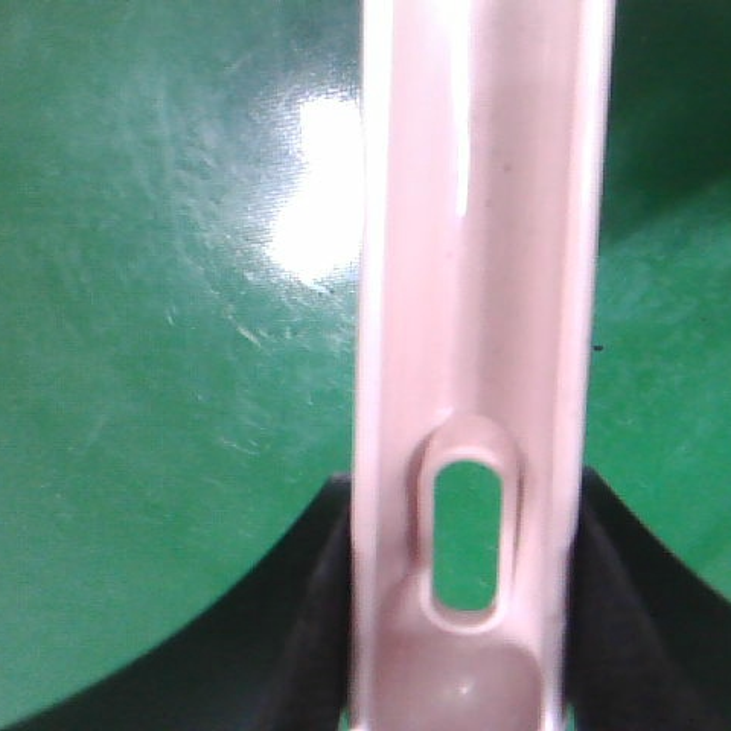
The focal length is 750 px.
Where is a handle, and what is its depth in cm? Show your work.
Location: (480, 276)
Opposite edges: (356, 362), (586, 367)
Size in the image = √((586 − 356)² + (367 − 362)²) = 230 px
Real size ≈ 3.3 cm
Depth = focal length × real size ÷ size in the image = 750 × 3.3 ÷ 230 = 10.8 cm
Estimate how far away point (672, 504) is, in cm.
23.3
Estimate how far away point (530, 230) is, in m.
0.11
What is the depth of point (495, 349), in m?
0.12
